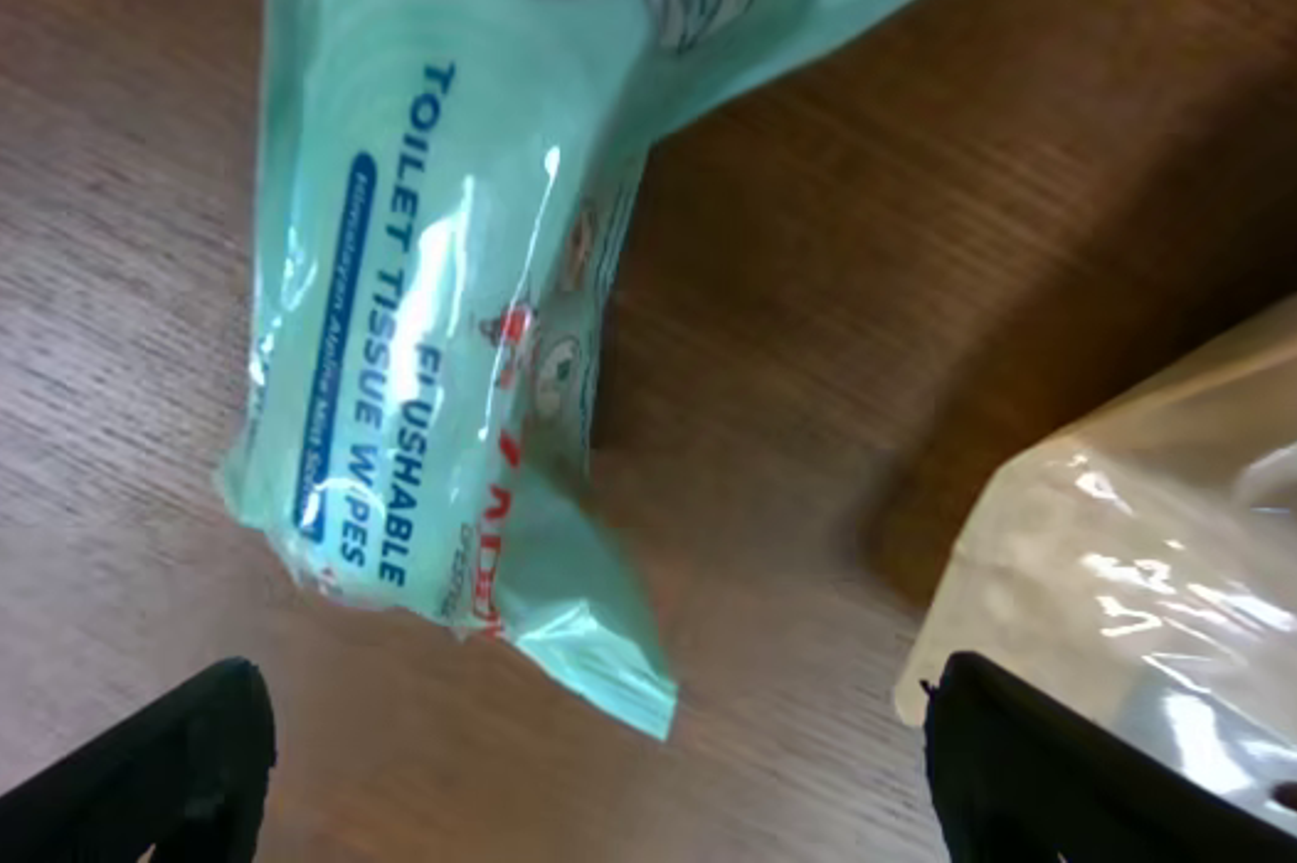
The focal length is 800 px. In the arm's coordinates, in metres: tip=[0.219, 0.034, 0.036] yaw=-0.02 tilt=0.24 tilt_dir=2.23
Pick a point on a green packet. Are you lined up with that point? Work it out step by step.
Green packet: at (474, 94)
Where the gripper would land: (625, 658)
Error right in the picture ≈ -0.014 m
Error up in the picture ≈ 0.068 m
Picture right, in the arm's axes = (cos(yaw), sin(yaw)) = (cos(-0.02), sin(-0.02)) = (1.000, -0.020)
Picture up, in the arm's axes = (-sin(yaw), cos(yaw)) = (0.020, 1.000)
Move = error right × picture right + error up × picture up = -0.014 × (1.000, -0.020) + 0.068 × (0.020, 1.000) = (-0.013, 0.068) m
Target = tip + move = (0.219, 0.034) + (-0.013, 0.068) = (0.206, 0.102) m
Distance to move = √((-0.013)² + 0.068²) = 0.069 m
Lined up (within 0.02 m)? 0.069 ≥ 0.02, so no
